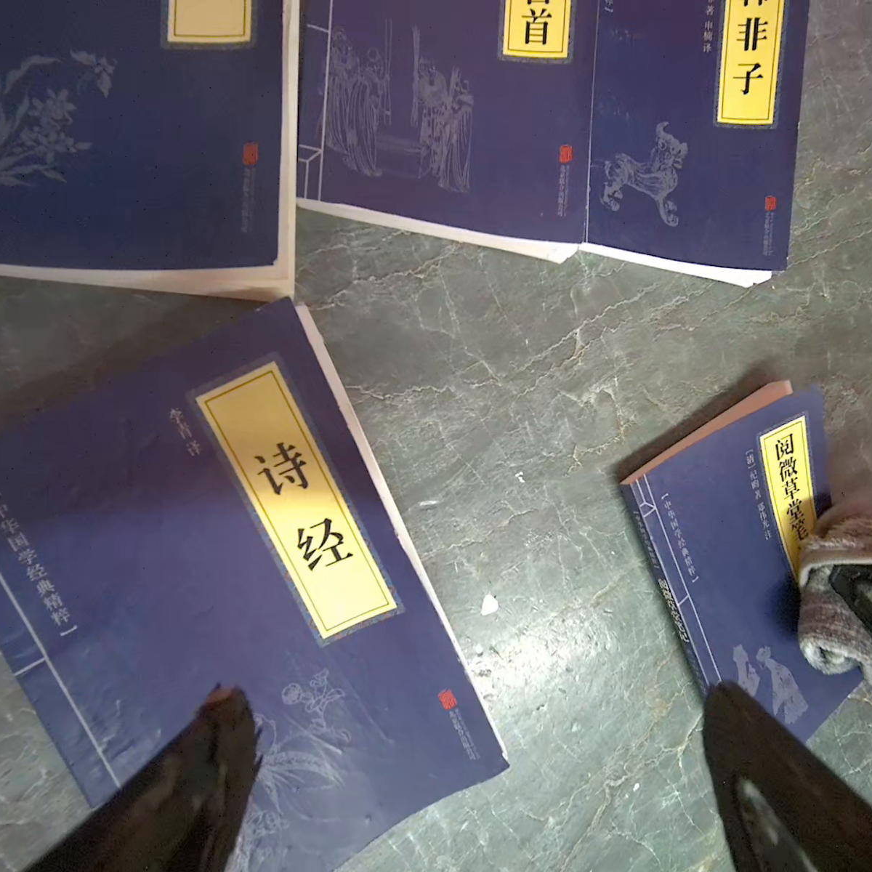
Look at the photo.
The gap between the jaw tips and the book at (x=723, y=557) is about 23 cm.
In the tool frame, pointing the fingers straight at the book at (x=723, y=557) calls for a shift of 14 cm to the right and 9 cm down.
